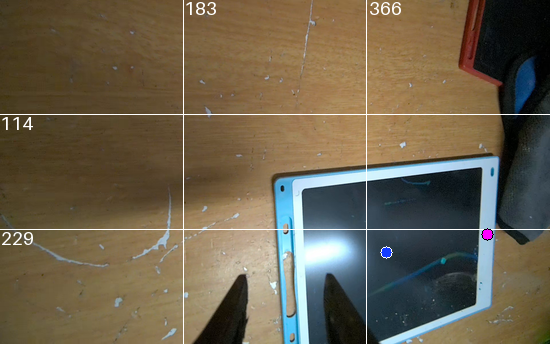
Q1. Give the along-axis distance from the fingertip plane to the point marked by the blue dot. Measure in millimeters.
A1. 84 millimetres

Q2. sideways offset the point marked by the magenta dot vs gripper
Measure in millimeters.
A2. 267 millimetres right

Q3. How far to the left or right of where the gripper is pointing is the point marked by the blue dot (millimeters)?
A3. 113 millimetres right

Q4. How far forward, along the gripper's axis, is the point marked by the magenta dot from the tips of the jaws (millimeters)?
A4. 125 millimetres

